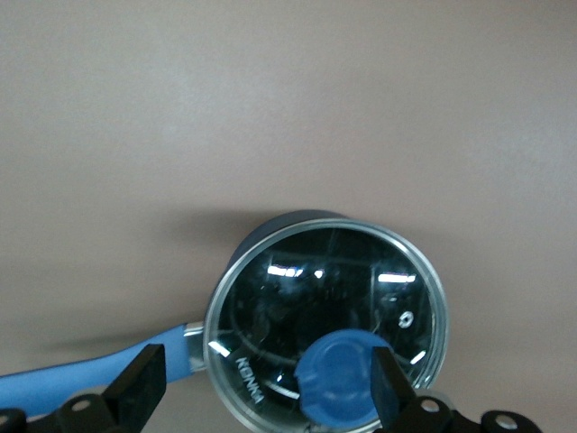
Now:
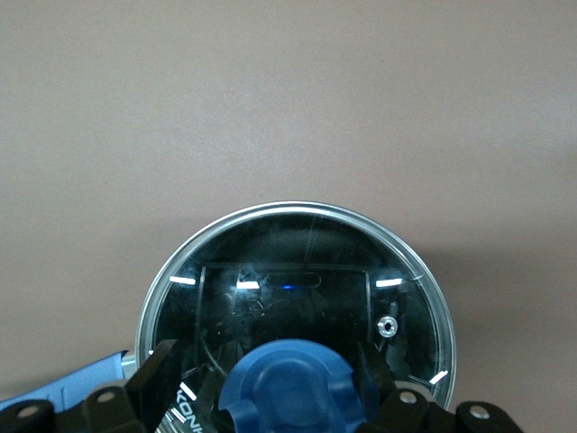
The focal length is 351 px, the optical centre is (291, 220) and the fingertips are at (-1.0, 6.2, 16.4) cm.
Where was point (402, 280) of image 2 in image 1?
[408, 278]
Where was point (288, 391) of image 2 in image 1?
[341, 360]
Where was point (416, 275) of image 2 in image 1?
[423, 277]
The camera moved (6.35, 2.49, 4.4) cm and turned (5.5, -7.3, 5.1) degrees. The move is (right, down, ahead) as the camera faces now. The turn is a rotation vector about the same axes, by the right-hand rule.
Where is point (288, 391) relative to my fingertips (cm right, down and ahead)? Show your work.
In image 1: (341, 360)
Lens distortion: small
With the camera's turn undone = (341, 360) rotated by (-5.5, 7.3, -5.1) degrees = (406, 398)
Parallax in x = 406 - 288 = 118 px
Pixels from centre = 406 - 291 = 115 px
Depth = (focal length * move right - pixels from centre * move ahead) / parallax = (351 * 6.35 - 115 * 4.4) / 118 = (2228.85 - 506) / 118 = 1722.85 / 118 = 14.6 cm
Right of the camera = (x - centre x) * depth / focal length = (288 - 291) * 14.6 / 351 = -0.1 cm
Down from the camera = (y - centre y) * depth / focal length = (391 - 220) * 14.6 / 351 = 7.1 cm
Offset = (right, down, depth) - fingertips = (-0.1, 7.1, 14.6) - (-1.0, 6.2, 16.4) = (0.9, 0.9, -1.8) cm
Would the fingertips close on that exact spot? yes
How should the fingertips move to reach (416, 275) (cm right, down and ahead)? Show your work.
In image 1: (423, 277)
Lens distortion: small
With the camera's turn undone = (423, 277) rotated by (-5.5, 7.3, -5.1) degrees = (487, 302)
Parallax in x = 487 - 416 = 71 px
Pixels from centre = 487 - 291 = 196 px
Depth = (focal length * move right - pixels from centre * move ahead) / parallax = (351 * 6.35 - 196 * 4.4) / 71 = (2228.85 - 862.4) / 71 = 1366.45 / 71 = 19.2 cm
Right of the camera = (x - centre x) * depth / focal length = (416 - 291) * 19.2 / 351 = 6.8 cm
Down from the camera = (y - centre y) * depth / focal length = (275 - 220) * 19.2 / 351 = 3.0 cm
Offset = (right, down, depth) - fingertips = (6.8, 3.0, 19.2) - (-1.0, 6.2, 16.4) = (7.8, -3.2, 2.8) cm
Would the fingertips close on that exact spot? no
